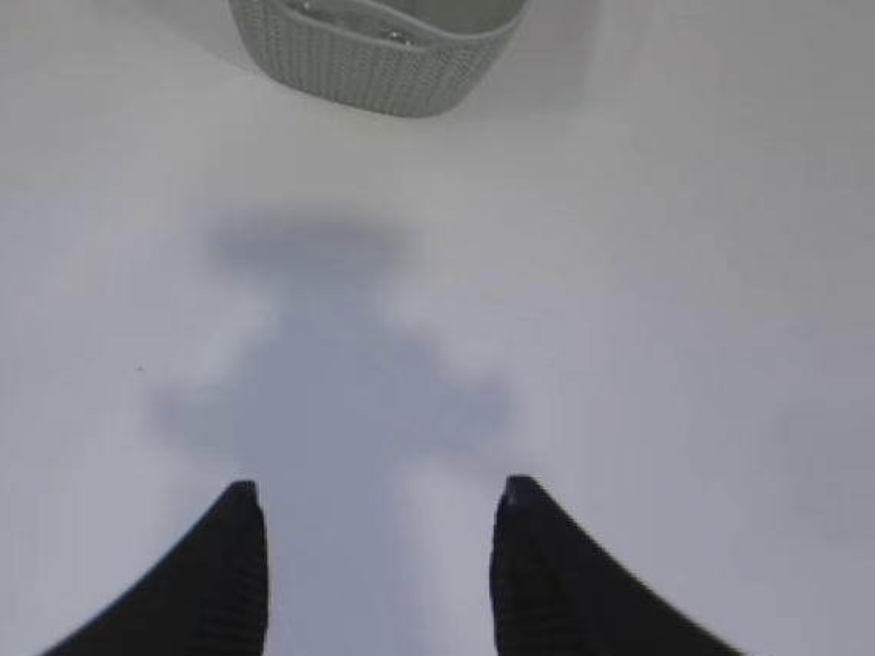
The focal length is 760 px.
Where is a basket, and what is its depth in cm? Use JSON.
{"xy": [400, 57], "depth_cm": 35.6}
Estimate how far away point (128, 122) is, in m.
0.400
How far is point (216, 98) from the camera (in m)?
0.411
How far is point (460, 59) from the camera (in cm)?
35.3
